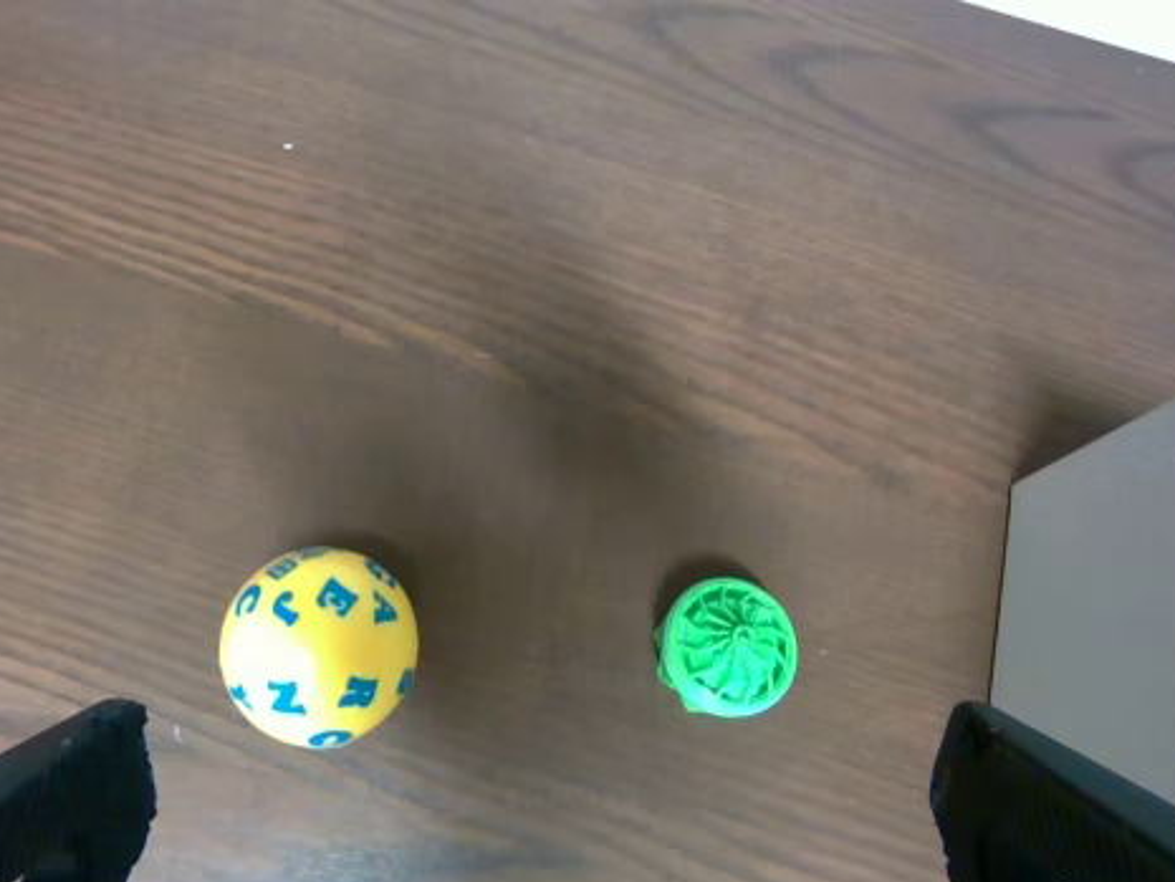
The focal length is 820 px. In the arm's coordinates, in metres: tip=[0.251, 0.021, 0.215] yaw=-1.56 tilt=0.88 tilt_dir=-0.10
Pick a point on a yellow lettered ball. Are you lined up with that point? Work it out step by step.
Yellow lettered ball: pixel (319, 633)
Where the gripper would land if it went straight down: (442, 797)
Error right in the picture ≈ -0.044 m
Error up in the picture ≈ 0.045 m
Picture right, in the arm's axes = (cos(yaw), sin(yaw)) = (cos(-1.56), sin(-1.56)) = (0.011, -1.000)
Picture up, in the arm's axes = (-sin(yaw), cos(yaw)) = (1.000, 0.011)
Move = error right × picture right + error up × picture up = -0.044 × (0.011, -1.000) + 0.045 × (1.000, 0.011) = (0.045, 0.044) m
Goal = tip + move = (0.251, 0.021) + (0.045, 0.044) = (0.296, 0.065) m
Length of the move = √(0.045² + 0.044²) = 0.063 m
Lined up (within 0.02 m)? 0.063 ≥ 0.02, so no
